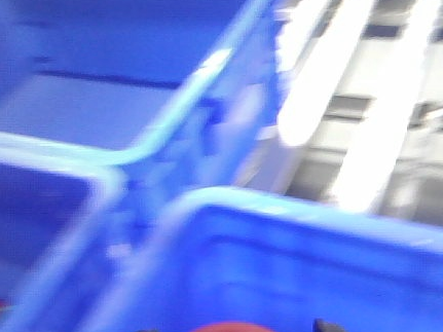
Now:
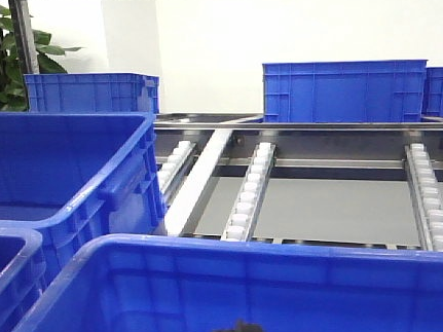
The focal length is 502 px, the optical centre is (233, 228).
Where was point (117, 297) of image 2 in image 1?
[220, 267]
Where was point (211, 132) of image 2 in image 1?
out of view
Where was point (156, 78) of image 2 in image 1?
out of view
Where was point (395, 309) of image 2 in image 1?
out of view
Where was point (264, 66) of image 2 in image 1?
out of view
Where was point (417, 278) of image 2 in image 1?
out of view
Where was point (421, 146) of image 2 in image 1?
out of view
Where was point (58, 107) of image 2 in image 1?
out of view
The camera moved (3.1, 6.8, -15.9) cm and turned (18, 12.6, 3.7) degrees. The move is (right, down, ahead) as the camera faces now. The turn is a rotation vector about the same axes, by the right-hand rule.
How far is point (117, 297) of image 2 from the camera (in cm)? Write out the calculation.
Same point in image 1: (220, 267)
Lens distortion: small
Without the rotation = (220, 267) rotated by (-18, -12.6, -3.7) degrees = (109, 445)
Parallax in y = 445 - 297 = 148 px
Pixels from centre = 445 - 228 = 217 px
Depth = (focal length · move down - pixels from centre · move ahead) / parallax = (502 · 6.8 - 217 · (-15.9)) / 148 = (3413.6 - (-3450.3)) / 148 = 6863.9 / 148 = 46.4 cm
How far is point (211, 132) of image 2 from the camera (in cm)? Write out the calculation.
Same point in image 1: out of view, so can't triangulate
Estimated depth ≈ 101.5 cm
